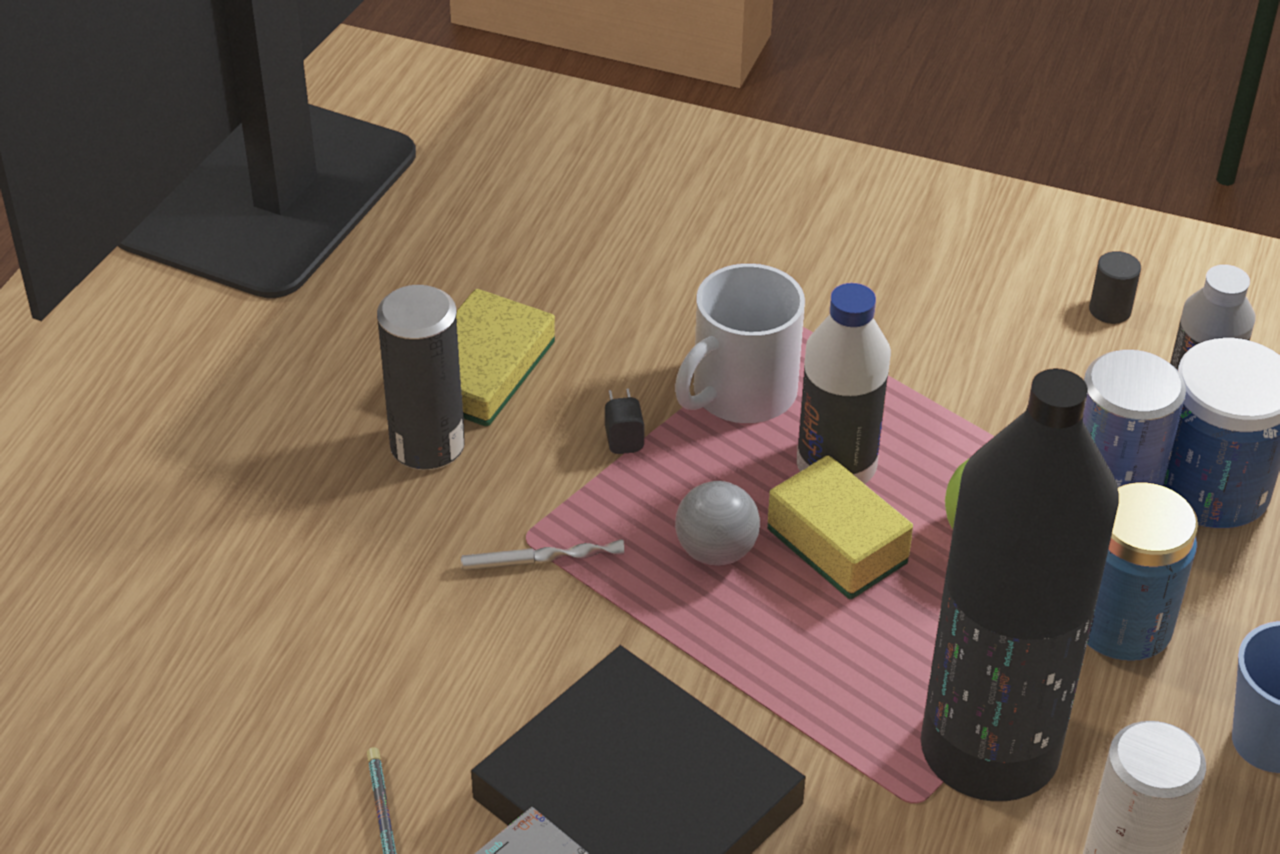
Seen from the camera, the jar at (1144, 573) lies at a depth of 1.40 m.
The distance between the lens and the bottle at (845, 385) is 1.50 m.
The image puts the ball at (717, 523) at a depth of 1.48 m.
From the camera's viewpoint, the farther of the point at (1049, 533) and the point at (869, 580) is the point at (869, 580).
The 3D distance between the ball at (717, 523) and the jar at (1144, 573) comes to 0.28 m.
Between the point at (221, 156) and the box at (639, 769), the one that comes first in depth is the box at (639, 769).
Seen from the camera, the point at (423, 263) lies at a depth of 1.74 m.
